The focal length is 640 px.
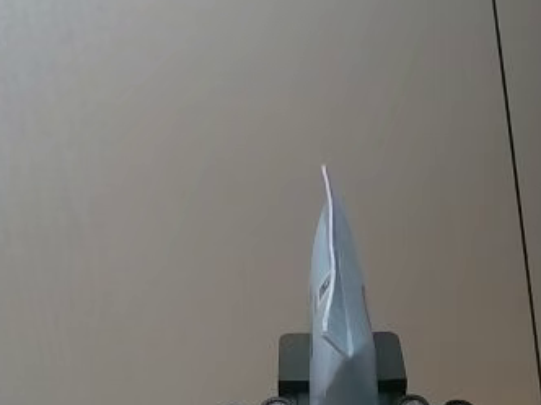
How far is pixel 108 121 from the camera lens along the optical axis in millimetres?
360

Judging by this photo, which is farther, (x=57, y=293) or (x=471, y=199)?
(x=471, y=199)

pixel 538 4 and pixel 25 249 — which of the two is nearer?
pixel 25 249

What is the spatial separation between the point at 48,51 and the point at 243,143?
0.402 ft

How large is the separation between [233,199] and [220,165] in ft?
0.074

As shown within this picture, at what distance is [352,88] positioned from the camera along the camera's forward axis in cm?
45.1

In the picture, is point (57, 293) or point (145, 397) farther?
point (145, 397)

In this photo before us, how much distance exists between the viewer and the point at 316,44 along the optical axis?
43.6 cm

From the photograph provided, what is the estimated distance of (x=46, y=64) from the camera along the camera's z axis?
344 mm

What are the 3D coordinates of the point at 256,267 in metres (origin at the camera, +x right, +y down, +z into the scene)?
(-0.008, 0.042, 0.406)

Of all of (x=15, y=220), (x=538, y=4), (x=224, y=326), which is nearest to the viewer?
(x=15, y=220)

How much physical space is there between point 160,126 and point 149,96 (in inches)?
0.69

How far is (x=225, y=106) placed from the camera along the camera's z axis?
0.399 metres

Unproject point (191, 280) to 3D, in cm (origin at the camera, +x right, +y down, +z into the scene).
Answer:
(-4.6, 4.7, 38.3)

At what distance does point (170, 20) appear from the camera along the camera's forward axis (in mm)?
381

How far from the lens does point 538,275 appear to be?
0.559 meters

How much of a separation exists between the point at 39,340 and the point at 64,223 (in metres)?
0.062

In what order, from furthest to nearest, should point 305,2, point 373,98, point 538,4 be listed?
1. point 538,4
2. point 373,98
3. point 305,2

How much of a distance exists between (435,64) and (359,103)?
8.6 centimetres

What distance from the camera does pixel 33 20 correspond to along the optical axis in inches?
13.46

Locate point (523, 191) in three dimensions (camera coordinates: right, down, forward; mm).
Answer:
(223, -10, 549)

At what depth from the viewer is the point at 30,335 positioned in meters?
0.335

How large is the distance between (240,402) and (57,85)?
0.700 feet
